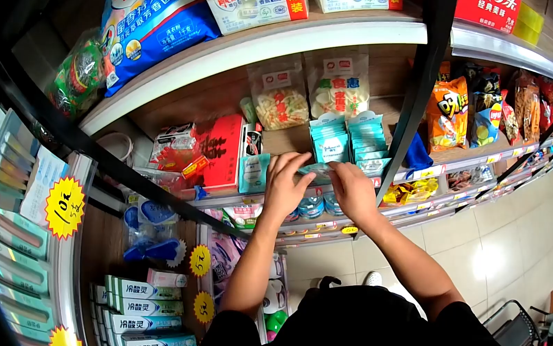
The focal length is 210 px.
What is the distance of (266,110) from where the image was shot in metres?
0.62

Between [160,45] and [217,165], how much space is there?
45.0cm

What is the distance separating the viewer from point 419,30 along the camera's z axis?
0.546ft

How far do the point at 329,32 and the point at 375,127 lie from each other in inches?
13.69

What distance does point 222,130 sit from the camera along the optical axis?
713mm

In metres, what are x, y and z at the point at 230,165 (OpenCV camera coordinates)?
(-0.138, -0.022, 0.631)

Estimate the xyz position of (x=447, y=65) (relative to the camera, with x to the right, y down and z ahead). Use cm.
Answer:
(52.2, -33.9, 43.1)

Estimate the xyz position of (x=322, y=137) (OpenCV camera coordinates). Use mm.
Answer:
(114, -89, 513)

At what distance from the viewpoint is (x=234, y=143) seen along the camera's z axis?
67.0 centimetres

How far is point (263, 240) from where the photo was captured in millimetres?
406

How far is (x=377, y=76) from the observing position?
22.47 inches

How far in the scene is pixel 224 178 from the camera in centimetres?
61.1

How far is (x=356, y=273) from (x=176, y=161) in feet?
4.72

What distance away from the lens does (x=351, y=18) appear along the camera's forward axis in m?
0.18

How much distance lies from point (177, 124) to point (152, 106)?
0.453 ft

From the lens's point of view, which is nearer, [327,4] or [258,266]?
[327,4]

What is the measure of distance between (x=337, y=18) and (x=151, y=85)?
0.838 feet

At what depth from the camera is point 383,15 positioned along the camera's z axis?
17.5 centimetres

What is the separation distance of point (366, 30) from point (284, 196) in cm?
32.1
